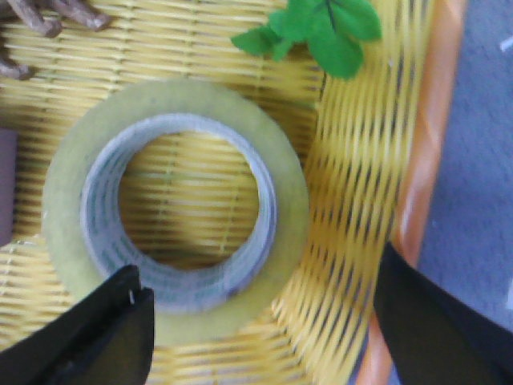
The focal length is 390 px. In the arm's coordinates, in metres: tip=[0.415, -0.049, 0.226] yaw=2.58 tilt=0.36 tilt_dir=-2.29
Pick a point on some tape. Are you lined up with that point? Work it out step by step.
Tape: at (203, 304)
Going straight down, the gripper lands at: (255, 255)
Error right in the image: about -0.023 m
Error up in the image: about -0.020 m
Image right, in the arm's axes = (cos(yaw), sin(yaw)) = (cos(2.58), sin(2.58)) = (-0.846, 0.533)
Image up, in the arm's axes = (-sin(yaw), cos(yaw)) = (-0.533, -0.846)
Move = error right * image right + error up * image up = -0.023 * (-0.846, 0.533) + (-0.020) * (-0.533, -0.846) = (0.030, 0.005) m
New position = tip + move = (0.415, -0.049) + (0.030, 0.005) = (0.445, -0.044) m
Length of the move = sqrt(0.030^2 + 0.005^2) = 0.030 m
Lined up (within 0.02 m)? 0.030 >= 0.02, so no
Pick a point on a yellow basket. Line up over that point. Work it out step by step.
Yellow basket: at (348, 128)
Going straight down, the gripper lands at: (255, 255)
Error right in the image: about 0.048 m
Error up in the image: about 0.057 m
Image right, in the arm's axes = (cos(yaw), sin(yaw)) = (cos(2.58), sin(2.58)) = (-0.846, 0.533)
Image up, in the arm's axes = (-sin(yaw), cos(yaw)) = (-0.533, -0.846)
Move = error right * image right + error up * image up = 0.048 * (-0.846, 0.533) + 0.057 * (-0.533, -0.846) = (-0.071, -0.023) m
New position = tip + move = (0.415, -0.049) + (-0.071, -0.023) = (0.344, -0.072) m
Length of the move = sqrt((-0.071)^2 + (-0.023)^2) = 0.075 m
Already lined up (within 0.02 m)? 0.075 >= 0.02, so no
